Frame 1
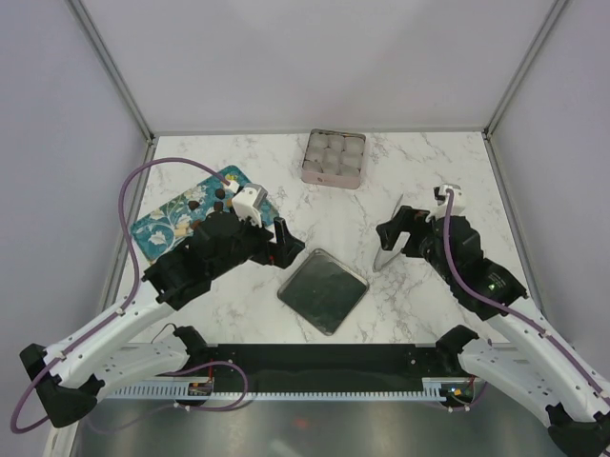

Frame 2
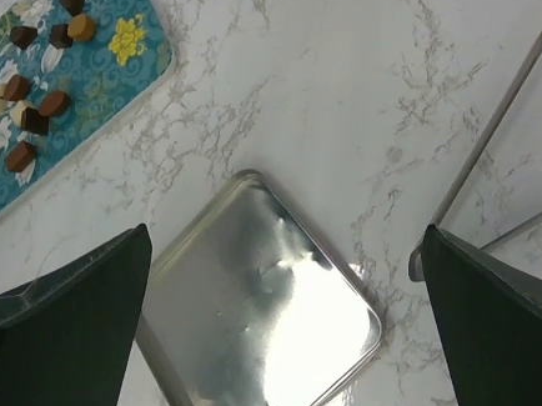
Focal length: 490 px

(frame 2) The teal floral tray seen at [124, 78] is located 43.4 centimeters from the end effector's fingertips.
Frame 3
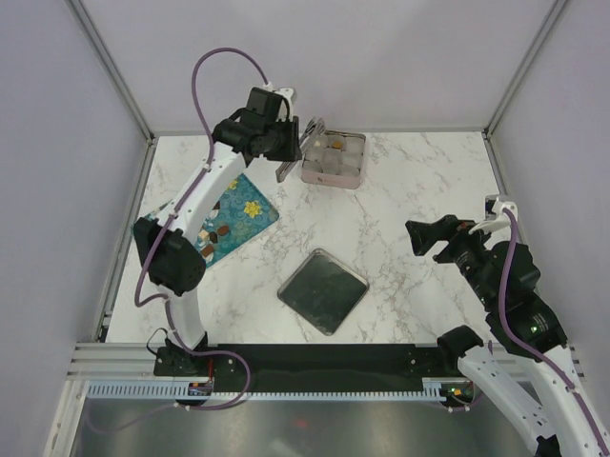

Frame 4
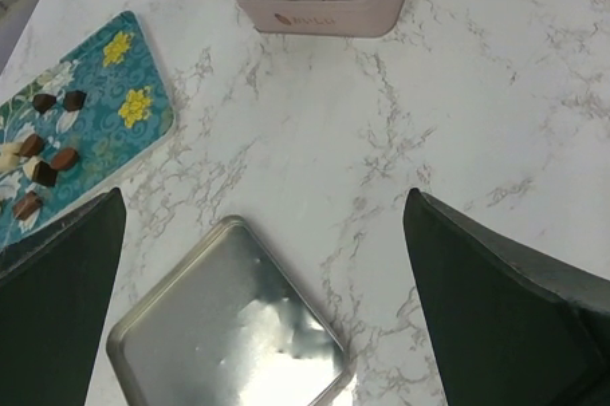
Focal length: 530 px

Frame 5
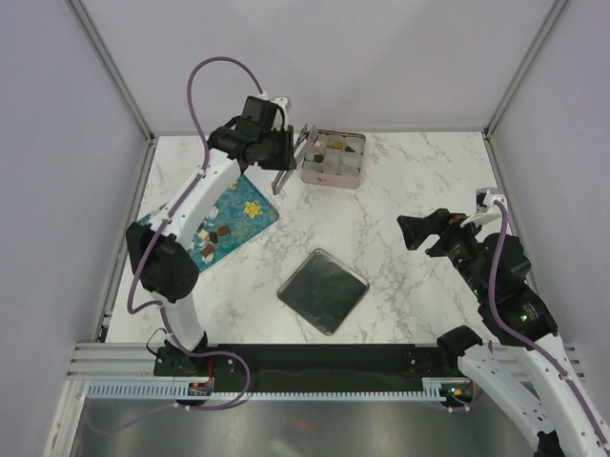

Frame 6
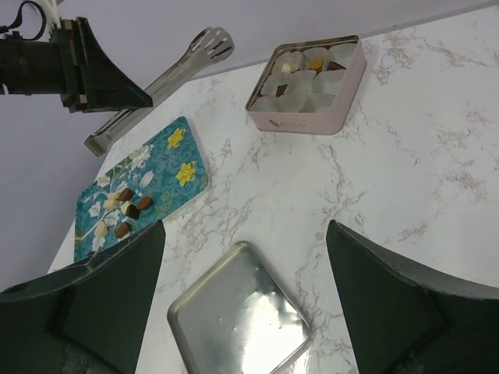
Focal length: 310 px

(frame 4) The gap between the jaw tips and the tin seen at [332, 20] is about 43.1 centimeters.
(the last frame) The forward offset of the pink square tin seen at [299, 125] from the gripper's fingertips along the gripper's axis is 35.5 centimeters.
